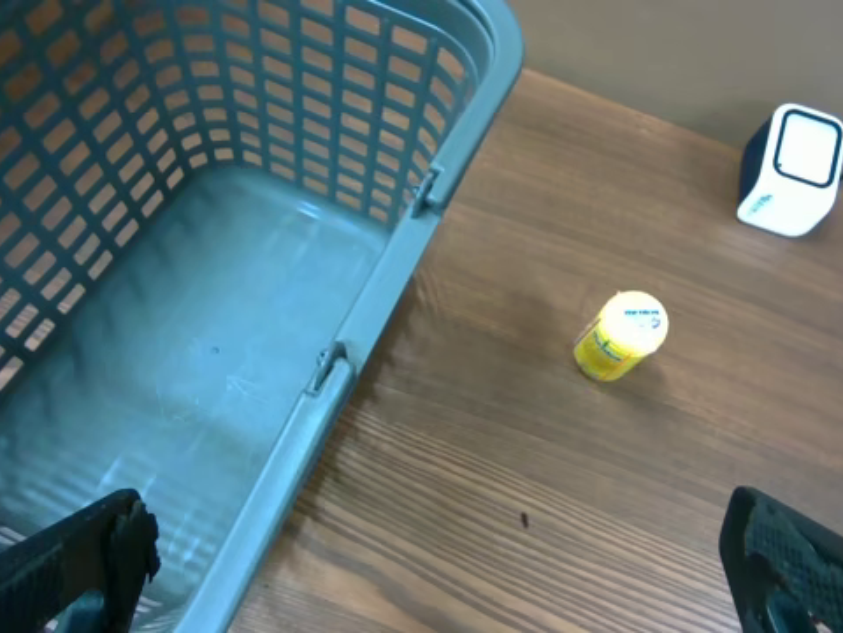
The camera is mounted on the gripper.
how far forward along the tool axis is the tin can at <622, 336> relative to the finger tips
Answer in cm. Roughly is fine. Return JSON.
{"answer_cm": 35}
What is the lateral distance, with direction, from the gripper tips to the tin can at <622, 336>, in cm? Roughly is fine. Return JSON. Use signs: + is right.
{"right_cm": 16}
